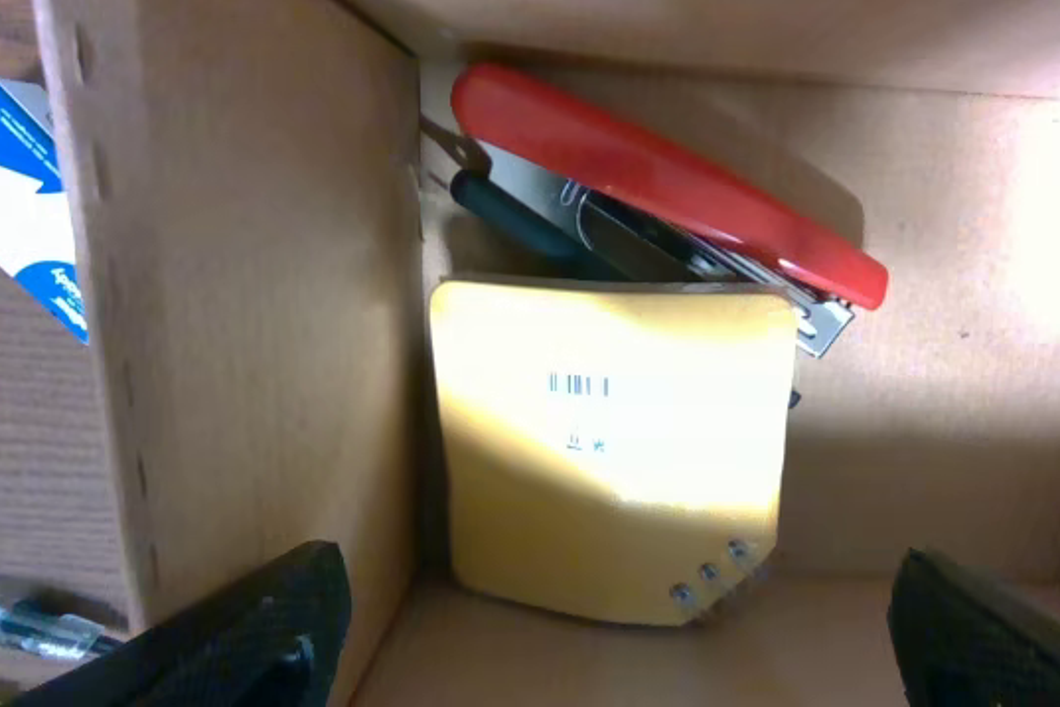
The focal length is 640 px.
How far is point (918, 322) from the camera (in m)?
0.162
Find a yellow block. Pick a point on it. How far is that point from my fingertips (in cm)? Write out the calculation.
Where the fingertips would meet: at (608, 578), depth ≈ 9.5 cm
Yellow block: at (616, 390), depth ≈ 13.8 cm
Ahead = object depth - fingertip depth = 13.8 - 9.5 = 4.3 cm
Right of the fingertips ≈ 0.1 cm
Down from the fingertips ≈ -2.6 cm
Total distance = √(ahead² + right² + down²) = √(4.3² + 0.1² + (-2.6)²) = 5.0 cm
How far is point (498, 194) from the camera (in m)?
0.141
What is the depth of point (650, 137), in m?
0.135
